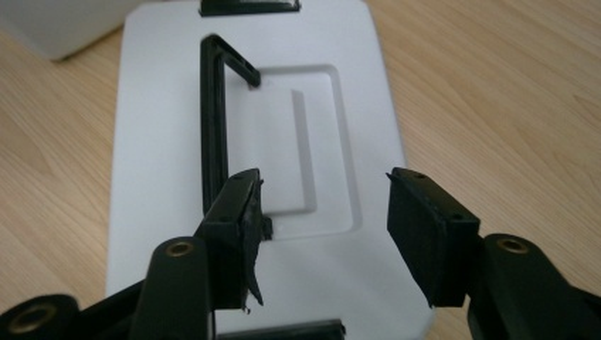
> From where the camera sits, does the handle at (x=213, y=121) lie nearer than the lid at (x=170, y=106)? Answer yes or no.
yes
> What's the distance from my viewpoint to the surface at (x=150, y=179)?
The camera sees the surface at (x=150, y=179) at a depth of 7.2 inches.
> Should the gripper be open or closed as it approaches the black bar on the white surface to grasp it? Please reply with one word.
Open
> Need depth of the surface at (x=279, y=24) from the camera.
By my estimate, the surface at (x=279, y=24) is 8.5 inches from the camera.
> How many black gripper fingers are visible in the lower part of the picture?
There are two black gripper fingers visible.
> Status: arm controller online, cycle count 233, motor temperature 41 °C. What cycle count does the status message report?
The reported cycle count is 233.
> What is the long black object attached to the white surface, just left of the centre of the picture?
It is a black handle.
